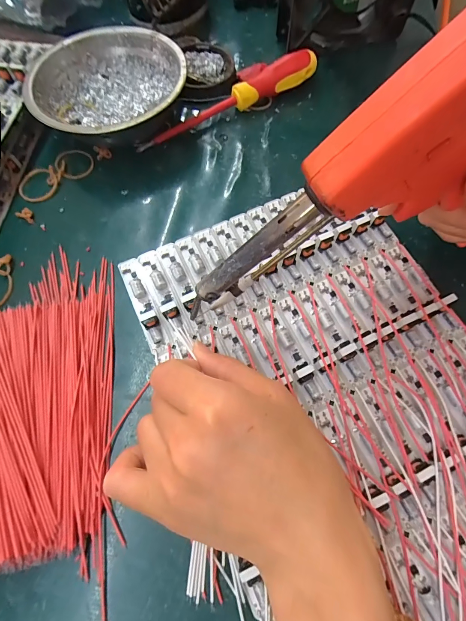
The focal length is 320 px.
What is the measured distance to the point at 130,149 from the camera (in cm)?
27.2

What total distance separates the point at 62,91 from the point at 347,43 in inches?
10.90

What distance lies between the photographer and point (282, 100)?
0.946 ft

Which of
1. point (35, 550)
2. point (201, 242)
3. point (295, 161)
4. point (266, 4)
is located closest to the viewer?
point (35, 550)

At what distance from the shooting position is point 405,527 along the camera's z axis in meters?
0.17

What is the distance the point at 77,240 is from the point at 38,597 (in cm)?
21.8

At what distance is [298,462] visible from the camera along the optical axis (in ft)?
0.42

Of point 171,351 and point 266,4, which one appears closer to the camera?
point 171,351

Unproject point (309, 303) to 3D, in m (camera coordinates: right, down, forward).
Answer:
(0.053, -0.005, 0.219)

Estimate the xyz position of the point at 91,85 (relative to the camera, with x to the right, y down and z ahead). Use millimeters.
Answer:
(-130, -207, 292)

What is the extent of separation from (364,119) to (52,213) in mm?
235

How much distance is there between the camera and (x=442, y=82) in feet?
0.34

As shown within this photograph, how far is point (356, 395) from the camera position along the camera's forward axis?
7.78 inches

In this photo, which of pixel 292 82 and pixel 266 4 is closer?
pixel 292 82

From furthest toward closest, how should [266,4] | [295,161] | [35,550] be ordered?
[266,4] > [295,161] > [35,550]

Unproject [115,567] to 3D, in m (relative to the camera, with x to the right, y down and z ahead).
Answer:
(-0.062, 0.136, 0.168)

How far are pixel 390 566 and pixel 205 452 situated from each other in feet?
0.42

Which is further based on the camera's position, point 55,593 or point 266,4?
point 266,4

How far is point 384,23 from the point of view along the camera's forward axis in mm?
302

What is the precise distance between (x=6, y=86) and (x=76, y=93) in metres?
0.05

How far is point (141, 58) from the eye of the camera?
292mm

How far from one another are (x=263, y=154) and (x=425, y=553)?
0.29 meters

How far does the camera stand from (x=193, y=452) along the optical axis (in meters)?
0.12
